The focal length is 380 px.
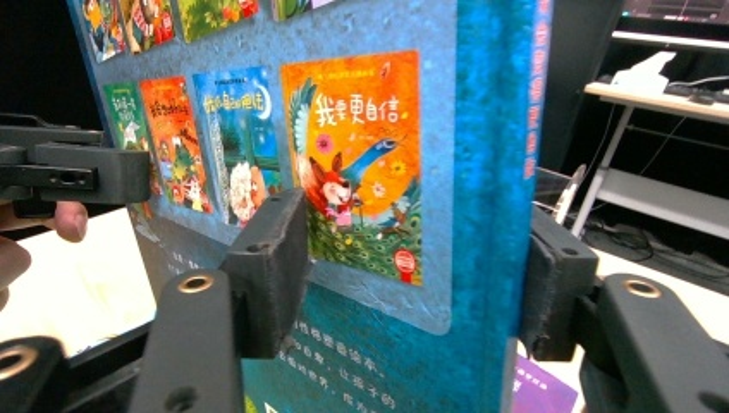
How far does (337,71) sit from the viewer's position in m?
0.081

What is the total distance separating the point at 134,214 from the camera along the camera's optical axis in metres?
0.210

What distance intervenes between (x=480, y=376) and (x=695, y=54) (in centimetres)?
194.2

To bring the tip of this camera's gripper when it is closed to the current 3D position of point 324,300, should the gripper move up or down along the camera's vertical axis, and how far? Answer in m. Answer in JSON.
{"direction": "down", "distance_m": 0.020}

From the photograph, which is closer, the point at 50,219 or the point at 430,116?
the point at 430,116

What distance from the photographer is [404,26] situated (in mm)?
68

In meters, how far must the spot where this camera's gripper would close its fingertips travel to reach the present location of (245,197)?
0.051

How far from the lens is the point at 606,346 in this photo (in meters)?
0.066

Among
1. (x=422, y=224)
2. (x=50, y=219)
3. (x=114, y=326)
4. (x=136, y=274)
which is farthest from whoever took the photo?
(x=136, y=274)

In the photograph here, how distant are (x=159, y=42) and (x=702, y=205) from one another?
197.6 centimetres

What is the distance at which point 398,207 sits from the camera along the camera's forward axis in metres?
0.081

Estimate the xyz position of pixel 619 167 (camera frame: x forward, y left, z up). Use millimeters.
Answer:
(1686, -1165, 175)

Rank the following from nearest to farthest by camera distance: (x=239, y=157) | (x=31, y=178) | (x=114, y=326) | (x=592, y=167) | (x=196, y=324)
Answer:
1. (x=196, y=324)
2. (x=239, y=157)
3. (x=31, y=178)
4. (x=114, y=326)
5. (x=592, y=167)

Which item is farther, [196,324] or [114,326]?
[114,326]

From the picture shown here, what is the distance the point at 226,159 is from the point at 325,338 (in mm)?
68

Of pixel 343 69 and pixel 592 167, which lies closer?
pixel 343 69

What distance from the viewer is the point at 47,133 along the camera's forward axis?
0.194m

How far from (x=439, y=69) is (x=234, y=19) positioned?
62 mm

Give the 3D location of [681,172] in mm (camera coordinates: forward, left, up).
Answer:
(1561, -1341, 140)

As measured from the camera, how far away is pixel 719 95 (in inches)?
47.09

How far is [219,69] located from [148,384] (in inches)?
3.67

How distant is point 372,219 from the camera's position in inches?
3.39

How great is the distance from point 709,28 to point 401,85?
6.049 feet

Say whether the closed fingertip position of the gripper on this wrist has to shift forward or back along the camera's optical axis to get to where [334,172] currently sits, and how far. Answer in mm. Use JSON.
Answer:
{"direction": "back", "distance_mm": 23}

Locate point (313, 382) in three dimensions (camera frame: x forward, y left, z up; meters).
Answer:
(0.130, 0.017, -0.062)

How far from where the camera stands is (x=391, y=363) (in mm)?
93

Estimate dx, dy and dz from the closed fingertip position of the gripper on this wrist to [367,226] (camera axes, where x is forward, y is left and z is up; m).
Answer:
(-0.025, 0.008, 0.002)
